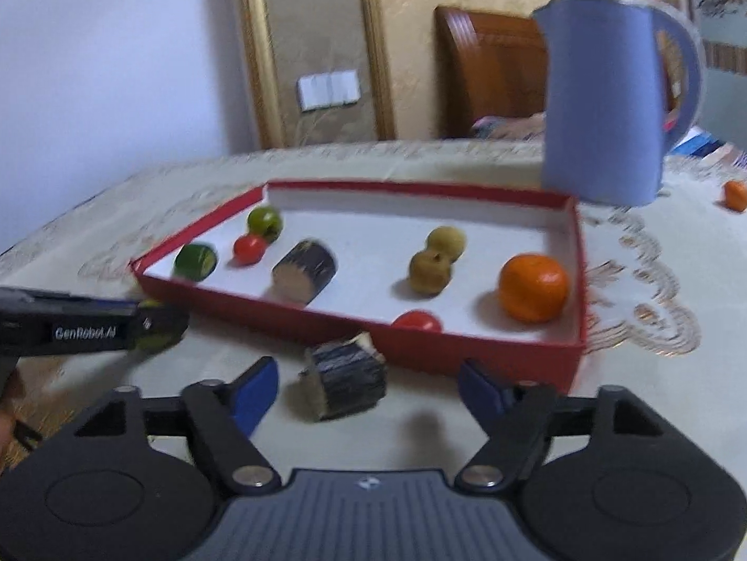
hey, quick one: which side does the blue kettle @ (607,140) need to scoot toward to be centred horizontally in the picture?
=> left
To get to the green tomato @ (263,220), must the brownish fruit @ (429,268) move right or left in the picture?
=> left
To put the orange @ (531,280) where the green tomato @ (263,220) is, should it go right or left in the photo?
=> left
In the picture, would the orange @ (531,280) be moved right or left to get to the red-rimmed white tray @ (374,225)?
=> left
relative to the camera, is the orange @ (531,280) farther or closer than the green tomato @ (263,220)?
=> closer
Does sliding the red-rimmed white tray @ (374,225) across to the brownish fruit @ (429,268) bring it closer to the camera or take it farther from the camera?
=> closer
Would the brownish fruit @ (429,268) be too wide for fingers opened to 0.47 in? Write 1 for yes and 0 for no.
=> 1
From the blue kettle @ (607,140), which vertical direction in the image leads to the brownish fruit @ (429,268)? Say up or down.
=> down
